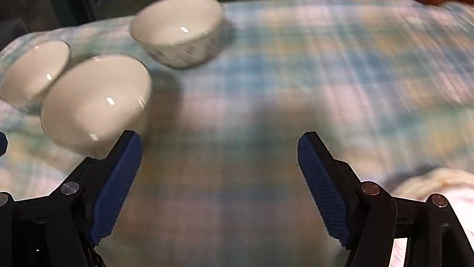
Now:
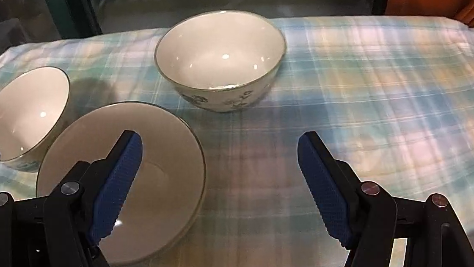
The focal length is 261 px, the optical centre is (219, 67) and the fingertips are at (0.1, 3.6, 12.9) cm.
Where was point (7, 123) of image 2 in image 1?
[18, 87]
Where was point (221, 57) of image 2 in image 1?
[180, 29]
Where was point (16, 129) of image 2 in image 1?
[25, 91]
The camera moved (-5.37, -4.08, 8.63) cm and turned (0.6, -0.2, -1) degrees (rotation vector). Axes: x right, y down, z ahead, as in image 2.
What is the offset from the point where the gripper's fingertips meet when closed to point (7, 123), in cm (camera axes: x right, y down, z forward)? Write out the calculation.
Same point in image 1: (18, 87)
Lens distortion: too large to triangulate
Estimated depth ≈ 22.2 cm
Right of the camera ≈ -24.4 cm
Down from the camera ≈ 6.4 cm
Offset = (right, down, depth) - fingertips = (-24.4, 6.4, 22.2) - (0.1, 3.6, 12.9) = (-24.5, 2.8, 9.3) cm
Between the fingers? no
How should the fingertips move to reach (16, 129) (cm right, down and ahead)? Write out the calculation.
Same point in image 1: (25, 91)
Lens distortion: too large to triangulate
Estimated depth ≈ 23.0 cm
Right of the camera ≈ -23.6 cm
Down from the camera ≈ 7.2 cm
Offset = (right, down, depth) - fingertips = (-23.6, 7.2, 23.0) - (0.1, 3.6, 12.9) = (-23.7, 3.6, 10.1) cm
Between the fingers? no
